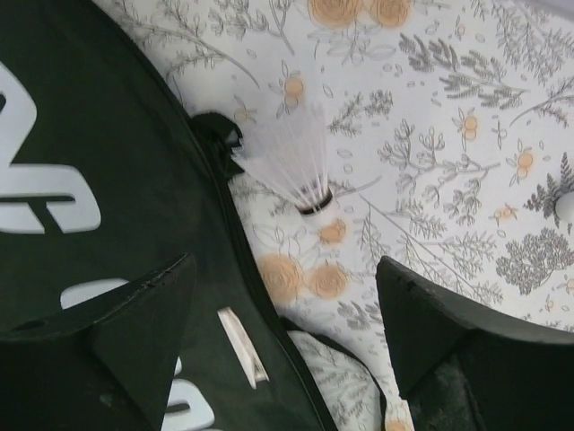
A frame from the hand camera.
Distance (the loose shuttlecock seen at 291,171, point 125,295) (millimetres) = 172
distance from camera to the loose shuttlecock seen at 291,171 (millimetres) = 252
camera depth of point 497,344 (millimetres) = 63
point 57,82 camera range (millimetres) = 205
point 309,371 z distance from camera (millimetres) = 264
